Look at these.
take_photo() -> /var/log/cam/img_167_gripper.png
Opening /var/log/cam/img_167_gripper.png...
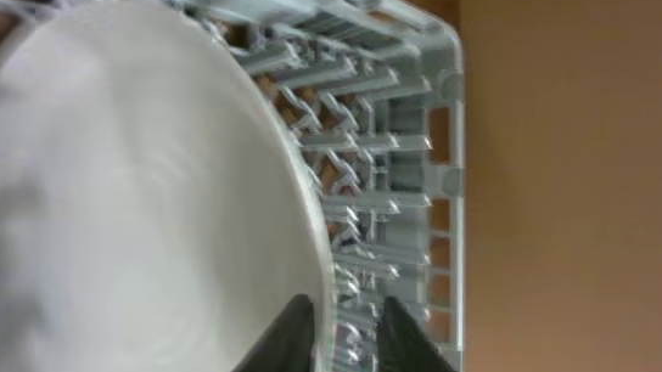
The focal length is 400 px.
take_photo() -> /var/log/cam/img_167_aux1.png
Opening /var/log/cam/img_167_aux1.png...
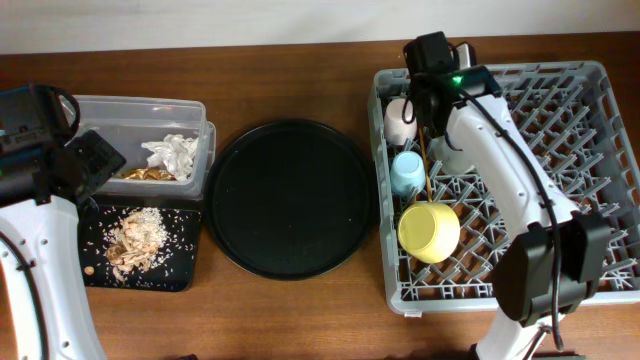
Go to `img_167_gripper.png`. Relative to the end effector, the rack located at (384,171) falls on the right.
